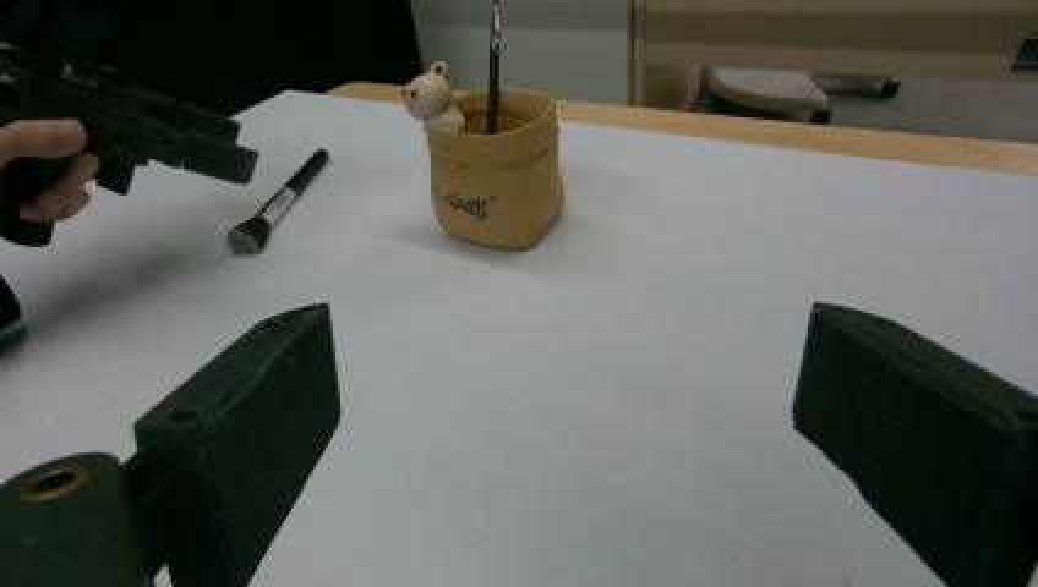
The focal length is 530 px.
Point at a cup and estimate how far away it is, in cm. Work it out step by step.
Position in the image: (495, 167)
Endpoints: (433, 174), (560, 167)
Span in pixels = sqrt((560 - 433)^2 + (174 - 167)^2) = 127 px
True span ≈ 7.6 cm
Distance from the camera = focal length * true span / span in pixels = 530 * 7.6 / 127 = 31.7 cm
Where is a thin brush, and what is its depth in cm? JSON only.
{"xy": [493, 47], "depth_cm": 33.2}
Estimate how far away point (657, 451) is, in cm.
21.1
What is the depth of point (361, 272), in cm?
33.4
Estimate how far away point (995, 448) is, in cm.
6.2
